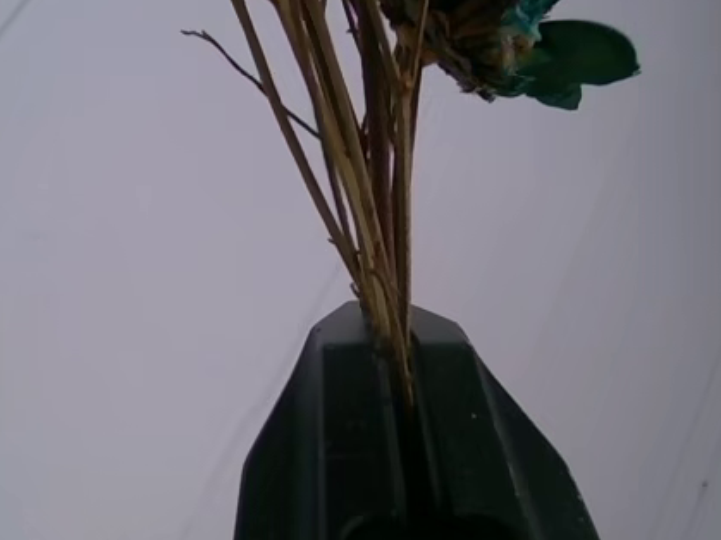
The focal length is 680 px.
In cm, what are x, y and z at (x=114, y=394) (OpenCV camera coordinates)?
(-20.6, 10.5, 55.6)

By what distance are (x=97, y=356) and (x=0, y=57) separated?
239 millimetres

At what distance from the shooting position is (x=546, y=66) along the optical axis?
0.352ft

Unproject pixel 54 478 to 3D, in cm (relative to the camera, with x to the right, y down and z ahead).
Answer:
(-24.8, 17.0, 53.1)

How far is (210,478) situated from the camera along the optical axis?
2.127ft

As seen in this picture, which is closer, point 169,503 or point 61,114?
point 61,114

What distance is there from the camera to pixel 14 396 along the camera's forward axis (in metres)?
0.496

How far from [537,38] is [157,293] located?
50.6cm

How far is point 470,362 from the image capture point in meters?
0.076

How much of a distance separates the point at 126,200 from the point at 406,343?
492mm

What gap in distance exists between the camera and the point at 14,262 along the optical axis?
47.9 cm

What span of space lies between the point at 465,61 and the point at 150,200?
0.476 meters

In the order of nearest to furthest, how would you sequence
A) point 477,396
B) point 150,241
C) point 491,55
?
point 477,396, point 491,55, point 150,241

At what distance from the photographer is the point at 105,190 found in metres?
0.515

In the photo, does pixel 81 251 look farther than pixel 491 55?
Yes

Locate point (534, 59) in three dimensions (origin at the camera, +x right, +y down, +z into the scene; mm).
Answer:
(26, -32, 106)

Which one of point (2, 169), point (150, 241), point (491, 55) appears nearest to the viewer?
point (491, 55)

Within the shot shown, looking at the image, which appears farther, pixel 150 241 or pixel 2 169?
pixel 150 241

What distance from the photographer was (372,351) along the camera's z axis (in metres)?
0.077

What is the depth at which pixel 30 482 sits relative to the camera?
518 mm

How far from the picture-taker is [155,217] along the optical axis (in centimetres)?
54.9

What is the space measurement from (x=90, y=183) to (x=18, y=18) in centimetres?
12.5
